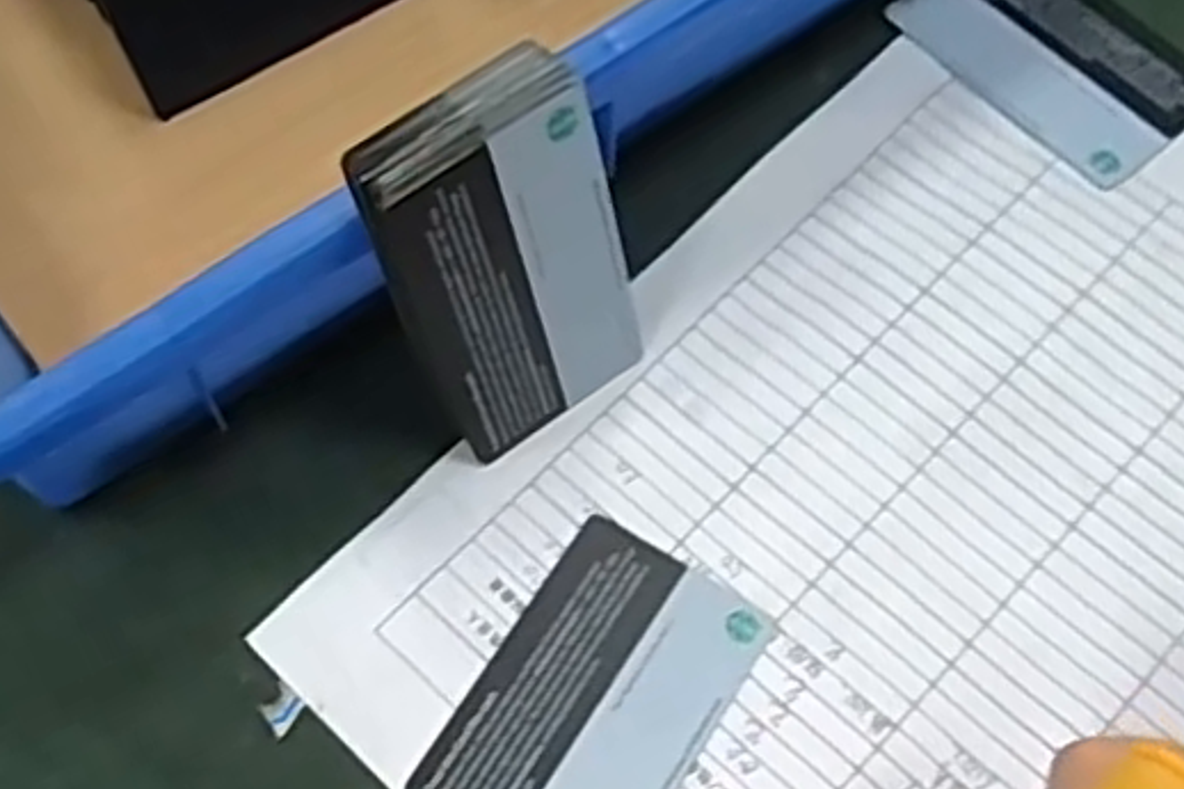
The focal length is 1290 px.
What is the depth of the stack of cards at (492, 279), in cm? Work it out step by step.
Edges: (444, 90), (577, 405)
Actual size: about 8.1 cm
Apparent size = sqrt((577 - 444)^2 + (405 - 90)^2) = 342 px
Depth = focal length * actual size / apparent size = 1290 * 8.1 / 342 = 30.6 cm
